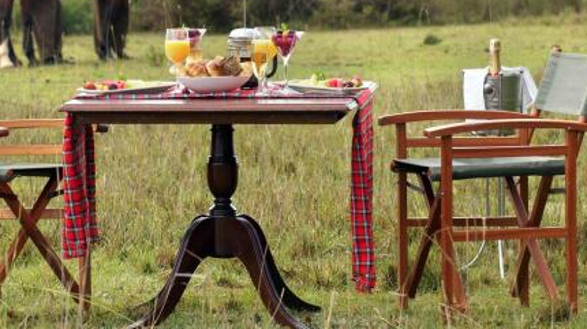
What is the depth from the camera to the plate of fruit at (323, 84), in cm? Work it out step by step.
Edge pixels: (286, 84), (369, 86)
True size across the line of sight: about 30.9 cm
Size in pixels = sqrt((369 - 286)^2 + (86 - 84)^2) = 83 px
Focal length: about 2720 px
Depth = focal length * true size / size in pixels = 2720 * 30.9 / 83 = 1012.6 cm
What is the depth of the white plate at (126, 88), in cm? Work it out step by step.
Edge pixels: (76, 89), (175, 85)
True size across the line of sight: about 37.4 cm
Size in pixels = sqrt((175 - 76)^2 + (89 - 85)^2) = 99 px
Depth = focal length * true size / size in pixels = 2720 * 37.4 / 99 = 1027.6 cm
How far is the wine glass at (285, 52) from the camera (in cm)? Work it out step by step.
Edge pixels: (303, 31), (285, 81)
True size across the line of sight: about 19.9 cm
Size in pixels = sqrt((303 - 285)^2 + (81 - 31)^2) = 53 px
Depth = focal length * true size / size in pixels = 2720 * 19.9 / 53 = 1021.3 cm
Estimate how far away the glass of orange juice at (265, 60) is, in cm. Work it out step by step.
Edge pixels: (255, 27), (265, 85)
True size across the line of sight: about 21.7 cm
Size in pixels = sqrt((265 - 255)^2 + (85 - 27)^2) = 59 px
Depth = focal length * true size / size in pixels = 2720 * 21.7 / 59 = 1000.4 cm
